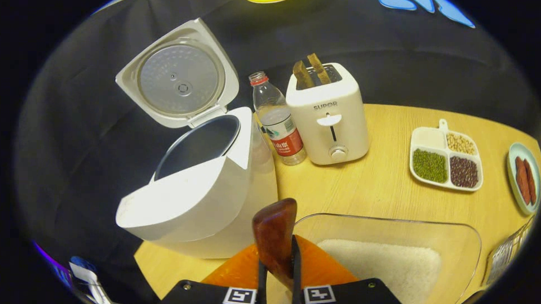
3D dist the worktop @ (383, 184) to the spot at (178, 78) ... 0.442 meters.
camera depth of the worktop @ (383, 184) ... 0.257 meters.
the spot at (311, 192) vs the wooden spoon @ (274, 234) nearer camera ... The wooden spoon @ (274, 234).
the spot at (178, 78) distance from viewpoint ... 0.293 meters.
